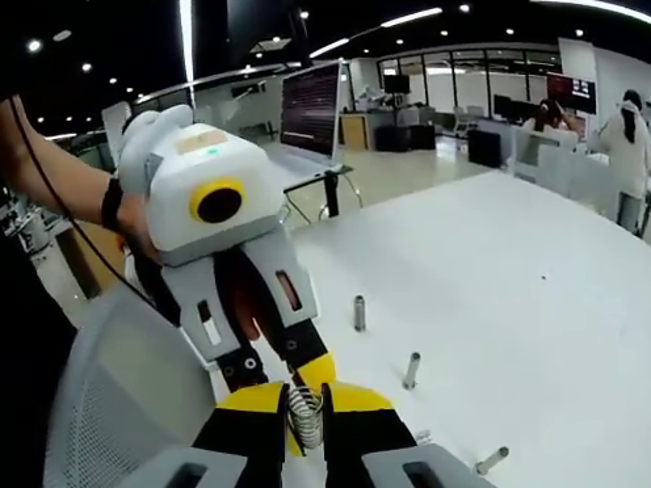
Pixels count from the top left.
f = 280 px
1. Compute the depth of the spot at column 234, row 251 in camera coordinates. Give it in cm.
About 16.1 cm
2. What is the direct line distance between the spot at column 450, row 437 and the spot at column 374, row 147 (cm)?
About 525.4 cm
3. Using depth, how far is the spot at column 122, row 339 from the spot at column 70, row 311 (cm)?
About 248.6 cm
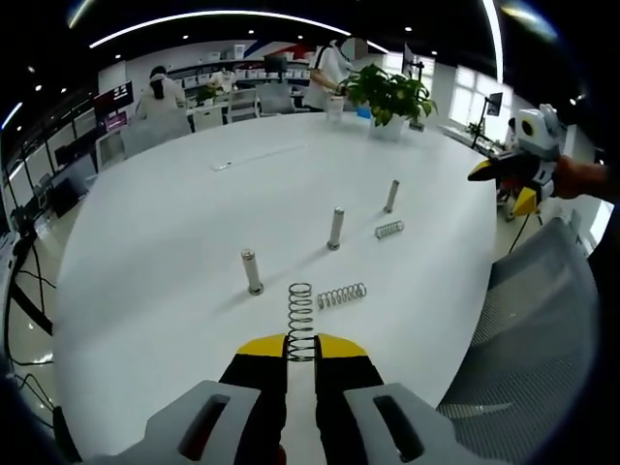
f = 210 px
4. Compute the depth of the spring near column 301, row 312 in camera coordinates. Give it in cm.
About 19.6 cm
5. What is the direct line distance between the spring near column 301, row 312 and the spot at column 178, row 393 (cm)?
About 15.1 cm
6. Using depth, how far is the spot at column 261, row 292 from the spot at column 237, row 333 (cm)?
About 5.4 cm
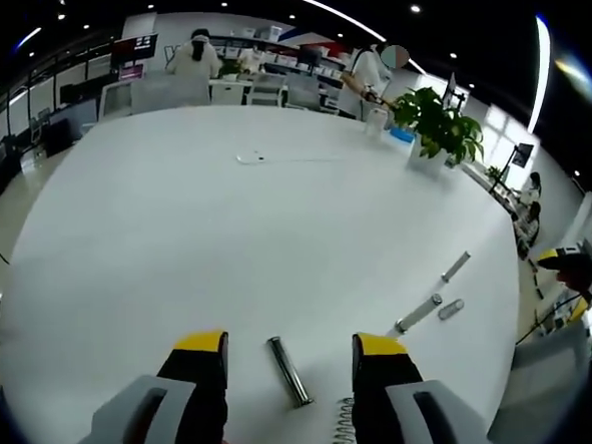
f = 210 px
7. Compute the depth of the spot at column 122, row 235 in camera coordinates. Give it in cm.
About 18.7 cm
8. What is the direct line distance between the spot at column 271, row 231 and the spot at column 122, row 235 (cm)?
About 18.5 cm
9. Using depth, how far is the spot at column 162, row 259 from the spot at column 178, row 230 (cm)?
About 4.5 cm
